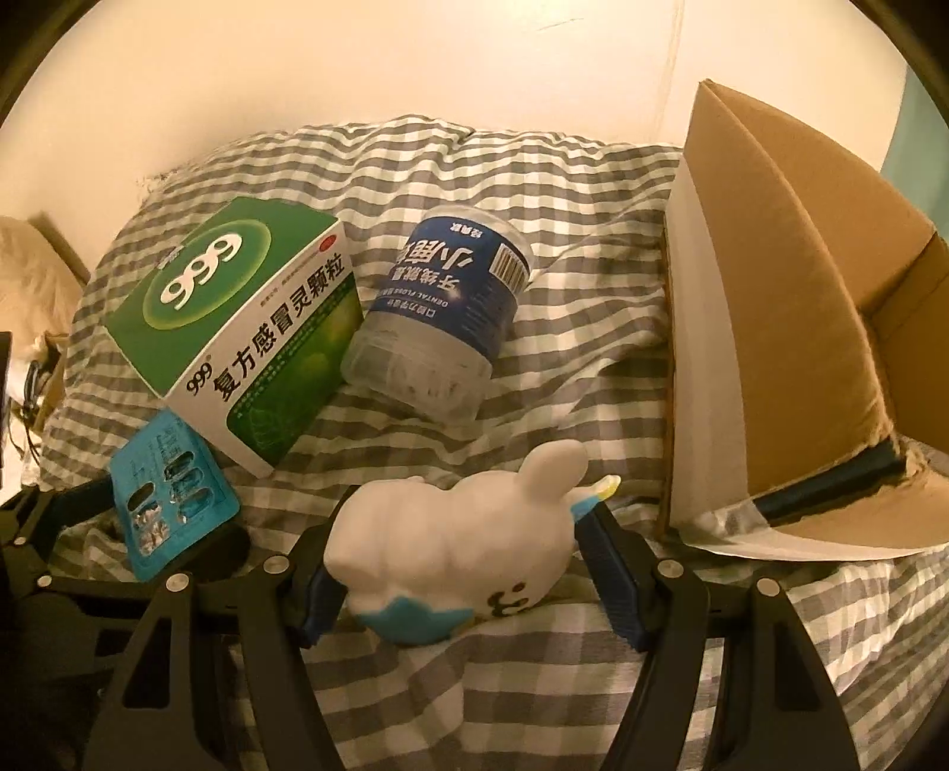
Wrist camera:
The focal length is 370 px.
(1) What's the blue label's width (cm)? No need to be exact. Just the number.
Solution: 5
(2) Need depth of the blue label from the camera. Give it in cm. No need to be exact. Just the number.
Solution: 13
